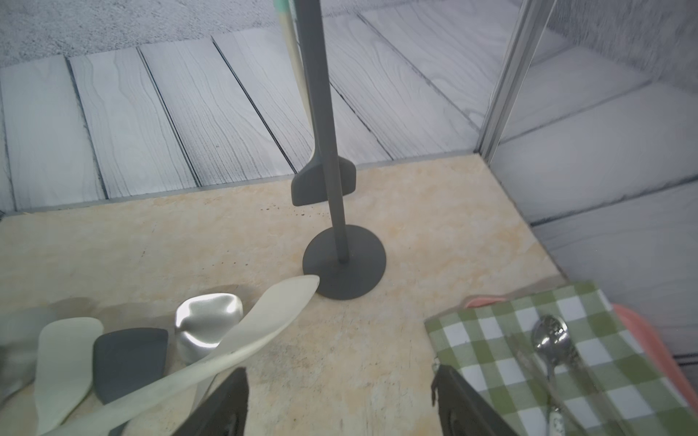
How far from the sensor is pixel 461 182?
18.82 inches

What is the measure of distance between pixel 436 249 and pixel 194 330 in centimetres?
36.9

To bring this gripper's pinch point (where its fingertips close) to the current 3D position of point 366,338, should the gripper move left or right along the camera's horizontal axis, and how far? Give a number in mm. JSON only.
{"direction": "right", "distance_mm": 29}

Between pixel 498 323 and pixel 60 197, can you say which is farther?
pixel 60 197

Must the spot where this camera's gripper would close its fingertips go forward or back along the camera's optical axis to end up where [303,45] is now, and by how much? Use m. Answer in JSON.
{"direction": "forward", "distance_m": 0.091}

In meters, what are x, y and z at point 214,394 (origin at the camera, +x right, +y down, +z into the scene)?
(-0.042, 0.048, 0.078)

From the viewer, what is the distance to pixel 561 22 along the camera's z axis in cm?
36.4

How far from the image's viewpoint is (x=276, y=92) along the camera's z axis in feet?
1.49

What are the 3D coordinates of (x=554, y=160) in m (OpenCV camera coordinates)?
(0.352, -0.112, 0.409)

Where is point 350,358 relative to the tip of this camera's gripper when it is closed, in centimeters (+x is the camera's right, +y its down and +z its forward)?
(0.7, 10.1, 21.7)

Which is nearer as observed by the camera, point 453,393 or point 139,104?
point 453,393

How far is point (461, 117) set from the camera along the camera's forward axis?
50.5 cm

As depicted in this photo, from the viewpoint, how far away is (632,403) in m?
0.24

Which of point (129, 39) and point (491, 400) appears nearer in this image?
point (491, 400)

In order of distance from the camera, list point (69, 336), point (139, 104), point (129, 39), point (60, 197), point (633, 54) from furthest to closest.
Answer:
point (60, 197) → point (139, 104) → point (129, 39) → point (69, 336) → point (633, 54)

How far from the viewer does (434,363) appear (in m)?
0.30

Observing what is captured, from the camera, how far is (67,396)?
0.31m

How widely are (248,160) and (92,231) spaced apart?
34.2 centimetres

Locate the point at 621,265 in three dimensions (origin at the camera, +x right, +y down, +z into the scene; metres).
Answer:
(0.371, 0.041, 0.326)

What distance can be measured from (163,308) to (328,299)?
26.0 centimetres

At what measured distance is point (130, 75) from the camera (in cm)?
42.2

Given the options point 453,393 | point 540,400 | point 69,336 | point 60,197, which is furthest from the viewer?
point 60,197

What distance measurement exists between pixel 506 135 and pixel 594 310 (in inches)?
13.14

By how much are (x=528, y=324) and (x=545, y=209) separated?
0.22 meters

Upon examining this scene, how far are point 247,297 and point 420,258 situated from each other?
0.910ft

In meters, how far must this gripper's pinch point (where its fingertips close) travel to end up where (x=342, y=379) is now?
0.24

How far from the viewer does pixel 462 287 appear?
35.6 centimetres
